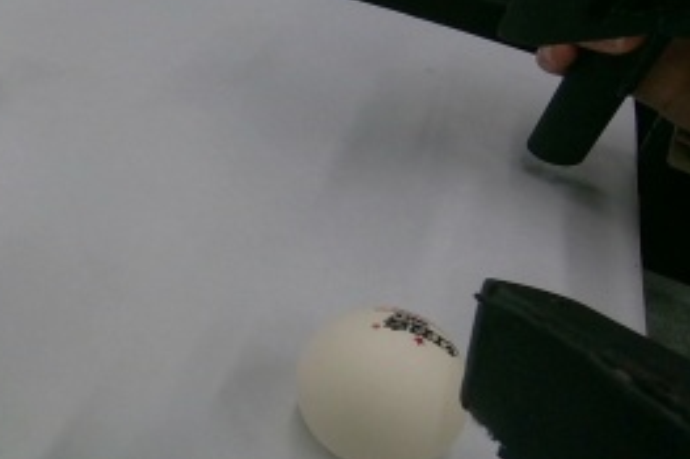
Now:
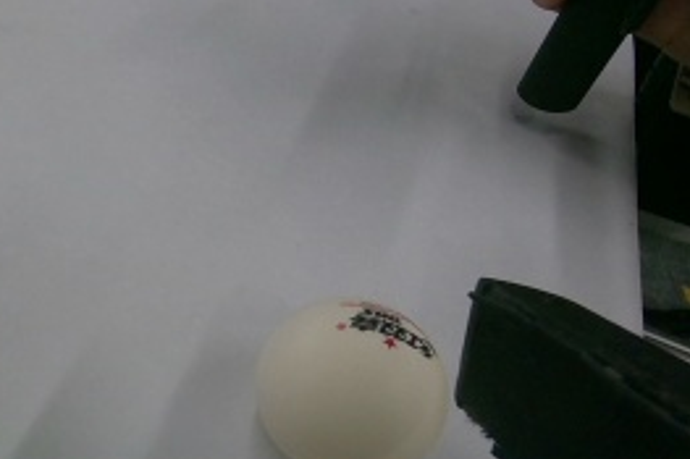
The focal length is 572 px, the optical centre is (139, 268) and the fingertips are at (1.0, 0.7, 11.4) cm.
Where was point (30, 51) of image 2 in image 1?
[83, 92]
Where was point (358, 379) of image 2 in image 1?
[391, 372]
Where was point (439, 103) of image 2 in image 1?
[455, 152]
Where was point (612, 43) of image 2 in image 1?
[612, 104]
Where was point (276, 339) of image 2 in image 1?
[316, 341]
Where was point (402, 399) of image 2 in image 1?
[430, 392]
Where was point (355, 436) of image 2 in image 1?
[388, 423]
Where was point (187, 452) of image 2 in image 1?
[229, 444]
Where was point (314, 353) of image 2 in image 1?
[353, 349]
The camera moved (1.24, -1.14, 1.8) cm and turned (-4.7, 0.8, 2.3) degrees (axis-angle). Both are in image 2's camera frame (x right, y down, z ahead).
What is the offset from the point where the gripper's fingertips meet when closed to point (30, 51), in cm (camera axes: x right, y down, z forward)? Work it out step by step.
Match in image 1: (83, 92)
Lens distortion: small
Corrected for the turn = (83, 92) rotated by (4.7, -0.8, -2.3) degrees = (65, 42)
Shift in x = 65 - 30 = 35 px
Pixels from centre = 65 - 139 = -74 px
Depth = (focal length * move right - pixels from centre * move ahead) / shift = (572 * 1.24 - (-74) * 1.8) / 35 = (709.28 - (-133.2)) / 35 = 842.48 / 35 = 24.1 cm
Right of the camera = (x - centre x) * depth / focal length = (30 - 139) * 24.1 / 572 = -4.6 cm
Down from the camera = (y - centre y) * depth / focal length = (51 - 268) * 24.1 / 572 = -9.1 cm
Offset = (right, down, depth) - fingertips = (-4.6, -9.1, 24.1) - (1.0, 0.7, 11.4) = (-5.6, -9.8, 12.7) cm
Between the fingers? no
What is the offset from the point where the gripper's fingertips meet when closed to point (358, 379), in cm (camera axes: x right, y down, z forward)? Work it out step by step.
Match in image 1: (391, 372)
Lens distortion: small
Corrected for the turn = (391, 372) rotated by (4.7, -0.8, -2.3) degrees = (382, 314)
Shift in y = 314 - 379 = -65 px
Pixels from centre = 314 - 268 = 46 px
Depth = (focal length * move down - pixels from centre * move ahead) / shift = (572 * (-1.14) - 46 * 1.8) / (-65) = (-652.08 - 82.8) / (-65) = -734.88 / (-65) = 11.3 cm
Right of the camera = (x - centre x) * depth / focal length = (358 - 139) * 11.3 / 572 = 4.3 cm
Down from the camera = (y - centre y) * depth / focal length = (379 - 268) * 11.3 / 572 = 2.2 cm
Offset = (right, down, depth) - fingertips = (4.3, 2.2, 11.3) - (1.0, 0.7, 11.4) = (3.3, 1.5, -0.1) cm
Between the fingers? maybe
